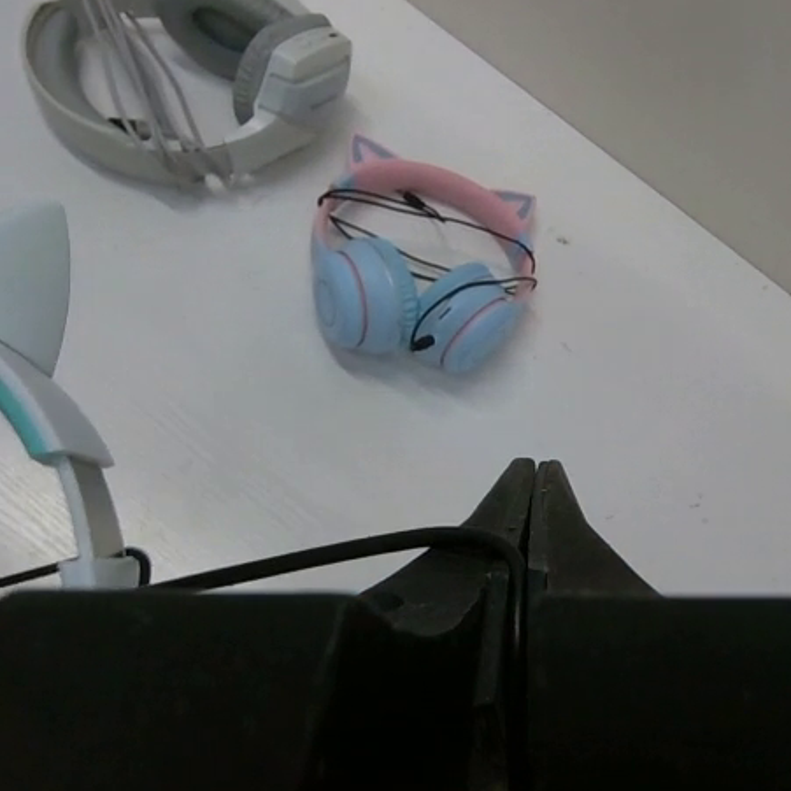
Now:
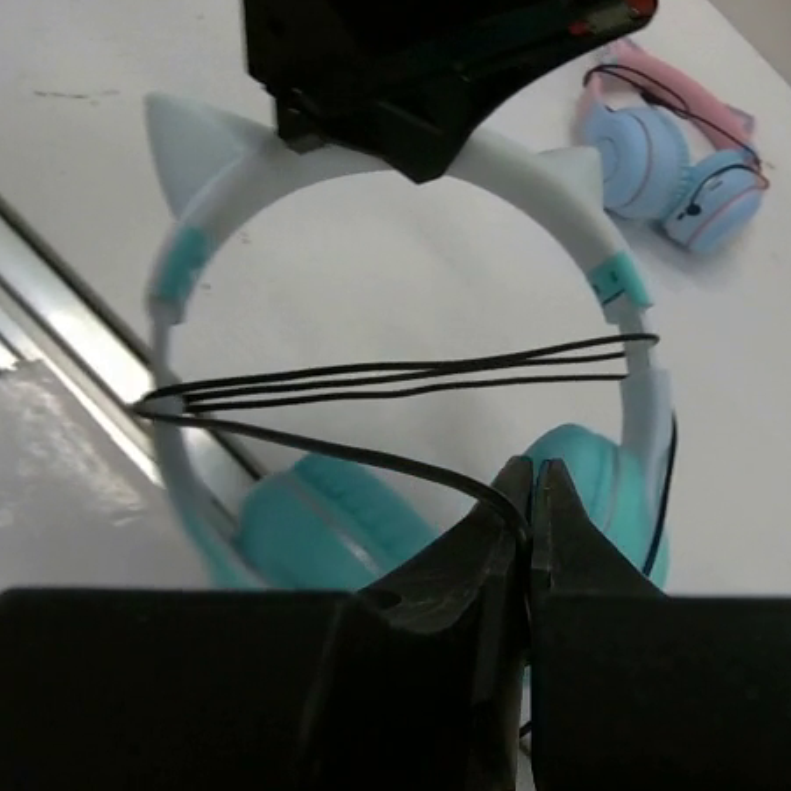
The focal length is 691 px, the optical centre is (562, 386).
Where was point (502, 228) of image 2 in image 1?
[224, 395]
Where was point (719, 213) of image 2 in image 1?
[458, 336]
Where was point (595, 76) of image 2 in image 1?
[323, 204]
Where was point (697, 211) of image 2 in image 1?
[431, 341]
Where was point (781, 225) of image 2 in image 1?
[574, 306]
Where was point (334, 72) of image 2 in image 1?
moved
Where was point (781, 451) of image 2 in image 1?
hidden
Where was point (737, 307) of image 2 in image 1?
[515, 417]
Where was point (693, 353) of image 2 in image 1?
[458, 484]
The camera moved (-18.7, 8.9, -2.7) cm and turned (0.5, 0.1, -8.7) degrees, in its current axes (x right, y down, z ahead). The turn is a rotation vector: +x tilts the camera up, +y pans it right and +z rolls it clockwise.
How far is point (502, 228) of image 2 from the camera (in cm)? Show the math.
In image 1: (224, 395)
Lens distortion: small
With the camera's turn undone = (224, 395) rotated by (-0.5, -0.1, 8.7) degrees = (225, 350)
Shift in x = 225 - 502 = -277 px
Pixels from centre = 225 - 562 = -337 px
Depth = (focal length * move right - pixels from centre * move ahead) / shift = (691 * (-18.7) - (-337) * (-2.7)) / (-277) = (-12921.7 - 909.9) / (-277) = -13831.6 / (-277) = 49.9 cm
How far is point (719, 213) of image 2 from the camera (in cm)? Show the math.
In image 1: (458, 336)
Lens distortion: small
With the camera's turn undone = (458, 336) rotated by (-0.5, -0.1, 8.7) degrees = (465, 327)
Shift in x = 465 - 719 = -254 px
Pixels from centre = 465 - 562 = -97 px
Depth = (focal length * move right - pixels from centre * move ahead) / shift = (691 * (-18.7) - (-97) * (-2.7)) / (-254) = (-12921.7 - 261.9) / (-254) = -13183.6 / (-254) = 51.9 cm
